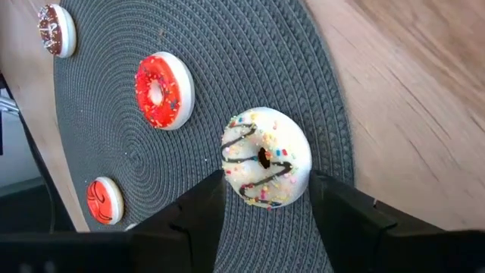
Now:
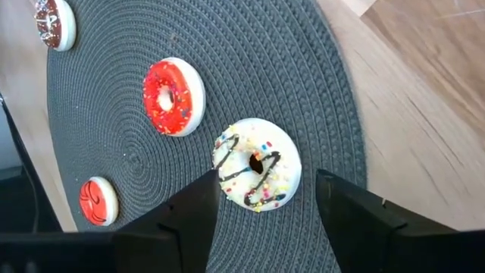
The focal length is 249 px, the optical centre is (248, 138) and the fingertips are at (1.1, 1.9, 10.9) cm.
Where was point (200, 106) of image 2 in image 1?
[189, 98]
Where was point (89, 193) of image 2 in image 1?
[95, 193]
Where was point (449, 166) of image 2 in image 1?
[435, 138]
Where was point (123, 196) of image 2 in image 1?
[127, 194]
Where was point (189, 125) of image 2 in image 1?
[179, 117]
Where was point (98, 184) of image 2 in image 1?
[103, 184]
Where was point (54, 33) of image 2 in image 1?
[56, 40]
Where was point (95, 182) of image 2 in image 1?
[100, 182]
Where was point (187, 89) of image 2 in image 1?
[174, 80]
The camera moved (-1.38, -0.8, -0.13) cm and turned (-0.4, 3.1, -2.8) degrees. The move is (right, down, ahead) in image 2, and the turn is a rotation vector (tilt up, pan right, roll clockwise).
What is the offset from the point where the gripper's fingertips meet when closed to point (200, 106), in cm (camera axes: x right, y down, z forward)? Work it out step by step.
In image 1: (189, 98)
Lens distortion: small
Without the rotation = (189, 98) rotated by (0.4, -3.1, 2.8) degrees = (177, 92)
Disparity in x = 177 − 200 = -23 px
Pixels from centre = 177 − 248 = -71 px
Depth = (focal length × move right − pixels from centre × move ahead) ÷ disparity = (249 × (-1.38) − (-71) × (-0.13)) ÷ (-23) = (-343.62 − 9.23) ÷ (-23) = -352.85 ÷ (-23) = 15.3 cm
Right of the camera = (x − centre x) × depth ÷ focal length = (200 − 248) × 15.3 ÷ 249 = -2.9 cm
Down from the camera = (y − centre y) × depth ÷ focal length = (106 − 138) × 15.3 ÷ 249 = -2.0 cm
Offset = (right, down, depth) − fingertips = (-2.9, -2.0, 15.3) − (1.1, 1.9, 10.9) = (-4.0, -3.9, 4.4) cm
Between the fingers? no
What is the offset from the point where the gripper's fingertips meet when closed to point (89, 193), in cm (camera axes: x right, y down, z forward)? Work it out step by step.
In image 1: (95, 193)
Lens distortion: small
Without the rotation = (95, 193) rotated by (0.4, -3.1, 2.8) degrees = (73, 185)
Disparity in x = 73 − 89 = -16 px
Pixels from centre = 73 − 248 = -175 px
Depth = (focal length × move right − pixels from centre × move ahead) ÷ disparity = (249 × (-1.38) − (-175) × (-0.13)) ÷ (-16) = (-343.62 − 22.75) ÷ (-16) = -366.37 ÷ (-16) = 22.9 cm
Right of the camera ≈ -14.8 cm
Down from the camera ≈ 5.2 cm
Offset = (right, down, depth) − fingertips = (-14.8, 5.2, 22.9) − (1.1, 1.9, 10.9) = (-15.9, 3.3, 12.0) cm
Between the fingers? no
